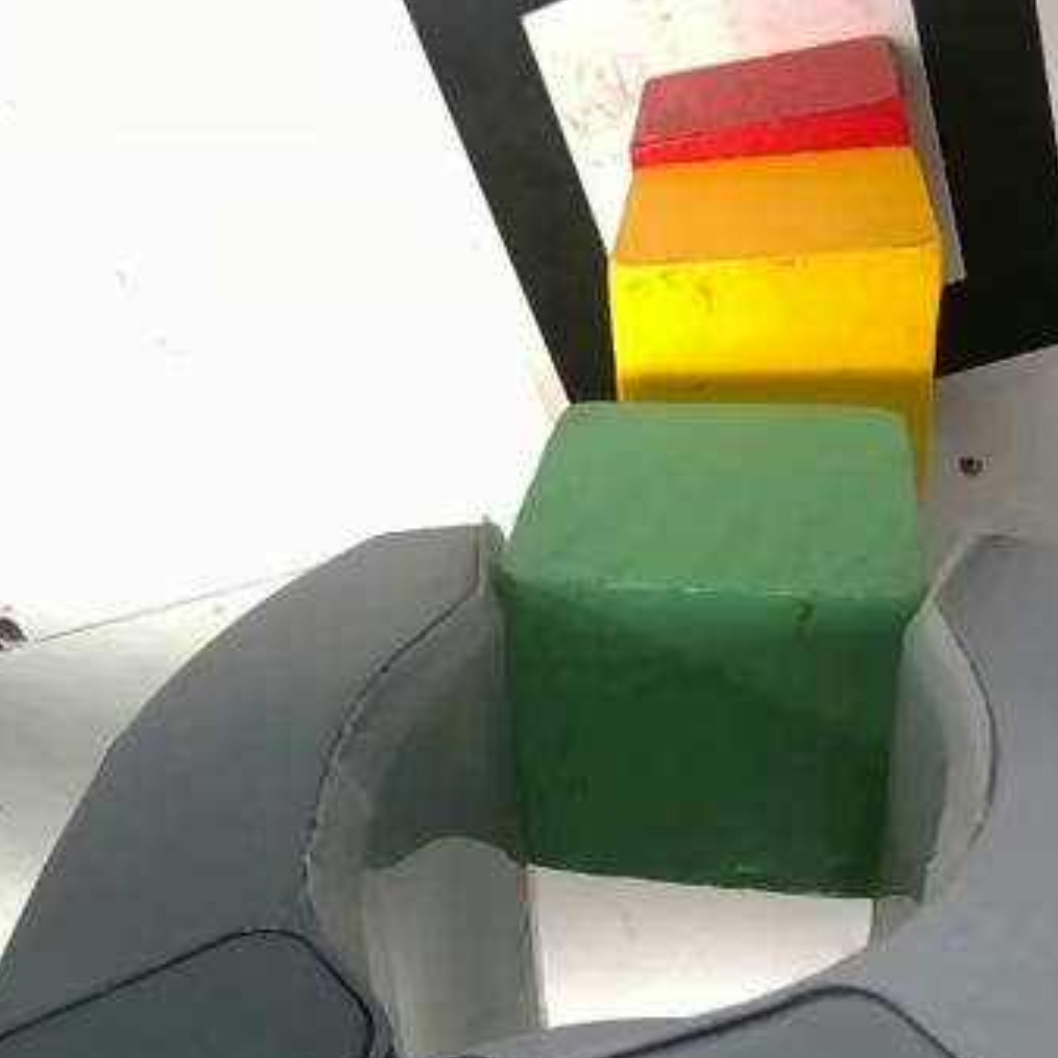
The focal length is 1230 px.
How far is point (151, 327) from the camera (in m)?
0.257
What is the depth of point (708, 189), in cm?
17.2
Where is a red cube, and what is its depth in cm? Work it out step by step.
Position in the image: (771, 104)
Endpoints: (636, 112), (904, 89)
Apparent size = √((904 − 636)² + (112 − 89)²) = 269 px
True size ≈ 4.2 cm
Distance = focal length × true size ÷ apparent size = 1230 × 4.2 ÷ 269 = 19.2 cm
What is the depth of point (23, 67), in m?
0.227
